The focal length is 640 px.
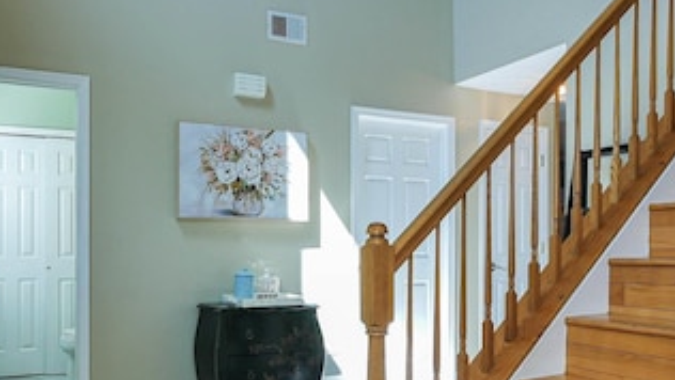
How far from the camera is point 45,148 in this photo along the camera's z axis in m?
5.11

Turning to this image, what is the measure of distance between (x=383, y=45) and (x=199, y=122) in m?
1.50

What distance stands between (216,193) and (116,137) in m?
0.67

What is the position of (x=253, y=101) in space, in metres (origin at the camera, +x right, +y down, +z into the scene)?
(-0.55, -0.55, 4.04)

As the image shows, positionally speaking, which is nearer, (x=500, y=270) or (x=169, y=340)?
(x=169, y=340)

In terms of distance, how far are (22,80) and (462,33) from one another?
3.04m

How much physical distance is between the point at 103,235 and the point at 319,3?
211cm

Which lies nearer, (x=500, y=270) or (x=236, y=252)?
(x=236, y=252)

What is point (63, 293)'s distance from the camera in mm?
5063

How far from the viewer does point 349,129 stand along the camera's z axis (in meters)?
4.39

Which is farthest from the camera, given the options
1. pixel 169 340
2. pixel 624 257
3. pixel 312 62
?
pixel 312 62

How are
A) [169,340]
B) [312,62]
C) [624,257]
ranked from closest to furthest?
[624,257], [169,340], [312,62]

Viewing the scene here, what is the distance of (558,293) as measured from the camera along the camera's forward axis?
2.33m

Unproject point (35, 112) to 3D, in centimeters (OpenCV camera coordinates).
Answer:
(-250, -65, 504)

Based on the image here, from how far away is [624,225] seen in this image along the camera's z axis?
2.57 metres

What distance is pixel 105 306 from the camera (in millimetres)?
3428

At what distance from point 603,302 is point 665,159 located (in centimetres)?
69

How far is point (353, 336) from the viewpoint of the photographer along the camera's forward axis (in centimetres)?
426

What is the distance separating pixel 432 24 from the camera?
15.9 feet

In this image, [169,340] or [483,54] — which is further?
[483,54]

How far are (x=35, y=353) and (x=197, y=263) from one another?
218cm

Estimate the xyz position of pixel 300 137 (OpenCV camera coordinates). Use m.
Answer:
(-0.26, -0.33, 4.16)

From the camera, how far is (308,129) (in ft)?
13.8
